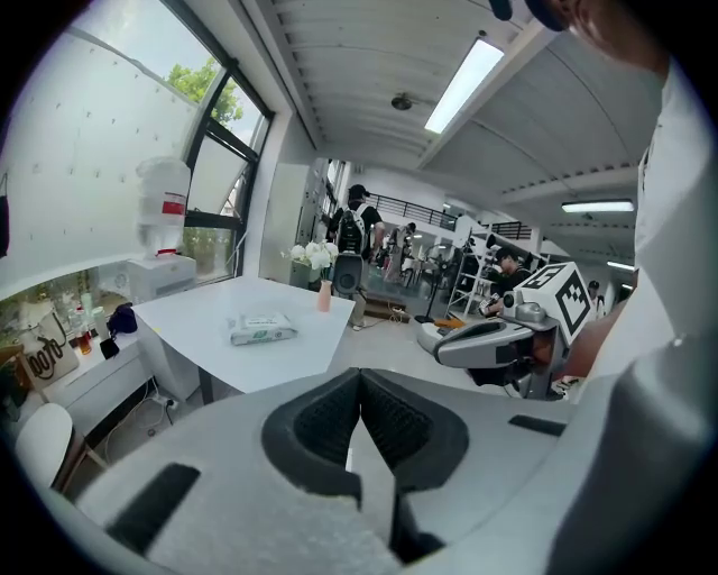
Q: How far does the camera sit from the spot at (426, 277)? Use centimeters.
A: 375.9 centimeters.
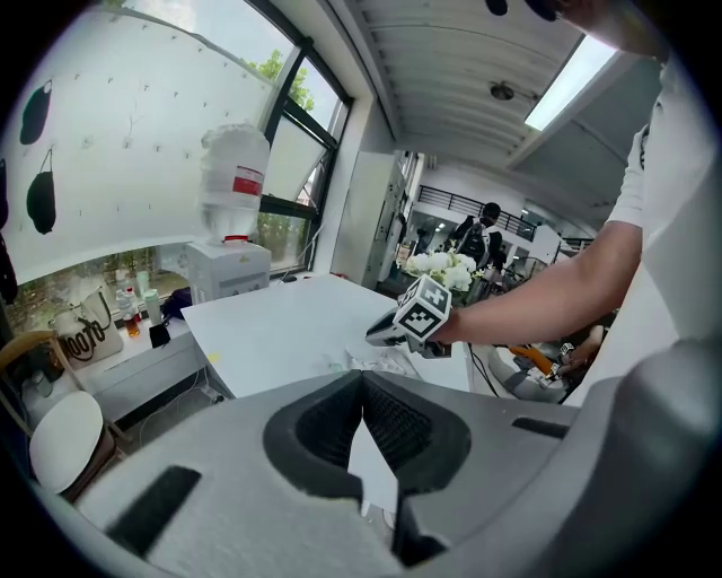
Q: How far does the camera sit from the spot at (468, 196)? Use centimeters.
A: 383.5 centimeters.
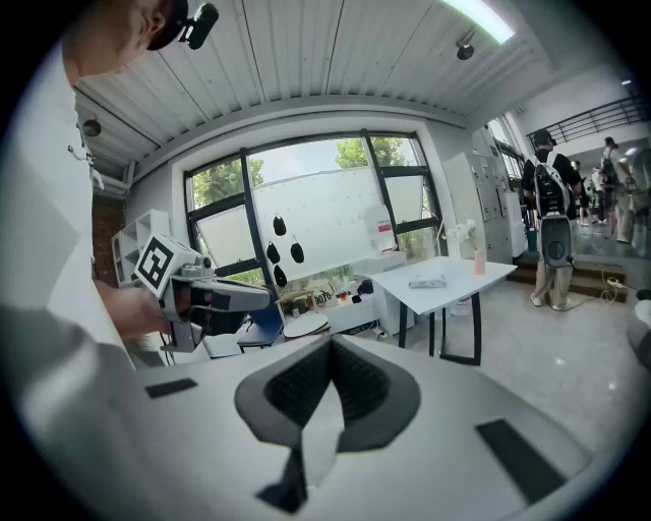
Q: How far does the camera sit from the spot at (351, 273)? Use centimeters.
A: 207.3 centimeters.
